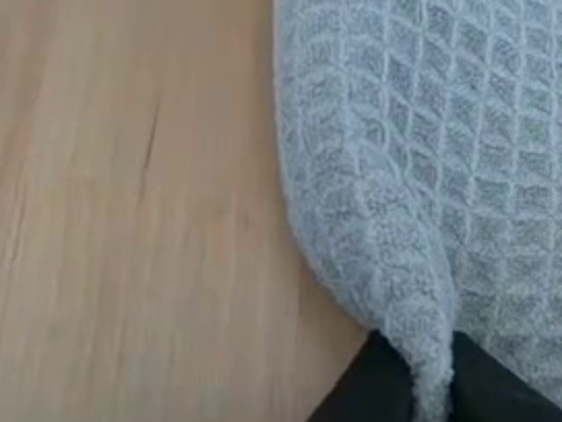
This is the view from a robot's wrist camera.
distance camera to the spot at pixel [389, 416]: 7 cm
3D distance between the spot at pixel [389, 416] and the spot at pixel [226, 63]: 8 cm
the spot at pixel [412, 158] z-depth: 12 cm
camera-to-spot at pixel [496, 181] distance: 12 cm
camera depth of the spot at pixel [75, 176]: 12 cm
